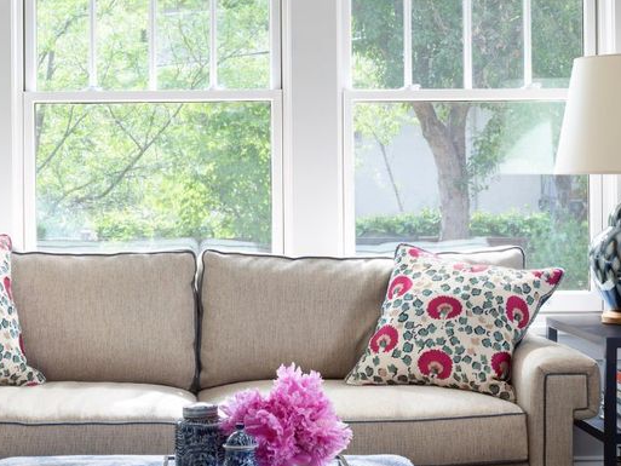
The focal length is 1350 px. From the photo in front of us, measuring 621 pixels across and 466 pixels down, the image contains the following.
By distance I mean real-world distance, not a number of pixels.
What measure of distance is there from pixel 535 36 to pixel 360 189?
0.84 m

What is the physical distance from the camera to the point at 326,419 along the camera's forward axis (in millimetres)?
2850

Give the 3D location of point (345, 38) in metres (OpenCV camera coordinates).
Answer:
(0.12, -0.70, 4.94)

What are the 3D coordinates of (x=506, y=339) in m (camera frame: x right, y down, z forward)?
(0.59, 0.32, 4.12)

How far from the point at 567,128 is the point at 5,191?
1962 mm

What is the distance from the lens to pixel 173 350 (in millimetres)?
4333

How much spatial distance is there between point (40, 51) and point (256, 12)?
0.80 meters

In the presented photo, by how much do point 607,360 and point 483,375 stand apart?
0.37 m

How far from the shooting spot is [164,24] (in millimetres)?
4909

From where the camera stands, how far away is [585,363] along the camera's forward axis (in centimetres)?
389

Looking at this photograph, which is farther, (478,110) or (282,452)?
(478,110)

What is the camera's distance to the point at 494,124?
4.99 meters

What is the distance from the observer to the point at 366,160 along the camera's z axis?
4966 millimetres

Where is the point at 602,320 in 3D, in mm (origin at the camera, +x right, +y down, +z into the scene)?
(960, 289, 4507)

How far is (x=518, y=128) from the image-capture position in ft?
16.4

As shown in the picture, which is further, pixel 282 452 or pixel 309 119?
pixel 309 119

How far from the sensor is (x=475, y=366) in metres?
4.09

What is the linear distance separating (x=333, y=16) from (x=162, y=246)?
103 cm

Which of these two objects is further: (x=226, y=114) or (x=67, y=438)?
(x=226, y=114)

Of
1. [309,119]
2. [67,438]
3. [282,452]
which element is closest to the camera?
[282,452]

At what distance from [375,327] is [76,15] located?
63.2 inches

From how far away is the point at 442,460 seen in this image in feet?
12.5

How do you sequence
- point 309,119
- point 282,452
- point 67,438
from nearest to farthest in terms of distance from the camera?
1. point 282,452
2. point 67,438
3. point 309,119
